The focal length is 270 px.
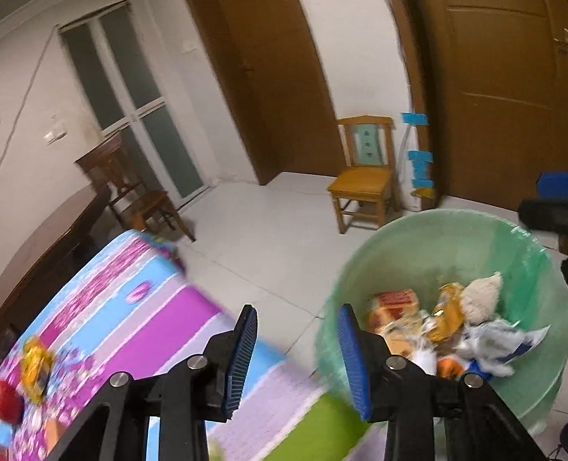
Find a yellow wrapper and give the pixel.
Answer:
(37, 365)

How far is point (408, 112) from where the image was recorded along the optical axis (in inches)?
38.33

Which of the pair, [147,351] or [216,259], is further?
[216,259]

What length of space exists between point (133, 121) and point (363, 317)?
2.258 m

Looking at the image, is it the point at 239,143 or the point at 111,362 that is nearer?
the point at 111,362

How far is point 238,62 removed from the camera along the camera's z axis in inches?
63.01

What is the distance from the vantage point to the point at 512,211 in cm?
101.4

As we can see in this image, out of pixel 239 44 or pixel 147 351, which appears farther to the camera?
pixel 239 44

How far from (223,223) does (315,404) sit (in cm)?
173.7

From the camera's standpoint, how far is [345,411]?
0.140 m

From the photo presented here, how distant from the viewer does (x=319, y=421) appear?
0.140m

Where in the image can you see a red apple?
(5, 399)

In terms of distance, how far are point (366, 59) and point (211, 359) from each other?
121.9 cm

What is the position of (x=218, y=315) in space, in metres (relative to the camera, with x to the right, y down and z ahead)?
(-0.064, 0.082, 0.241)

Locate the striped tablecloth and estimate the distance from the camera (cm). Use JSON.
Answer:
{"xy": [176, 308], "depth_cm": 26.7}

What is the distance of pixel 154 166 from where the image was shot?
2047 mm

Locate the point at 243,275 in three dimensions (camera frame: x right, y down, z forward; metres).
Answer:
(-0.206, 0.227, 1.333)

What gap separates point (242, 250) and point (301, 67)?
113.2 centimetres

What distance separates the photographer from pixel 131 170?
1778 millimetres

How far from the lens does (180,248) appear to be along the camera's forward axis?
68.94 inches
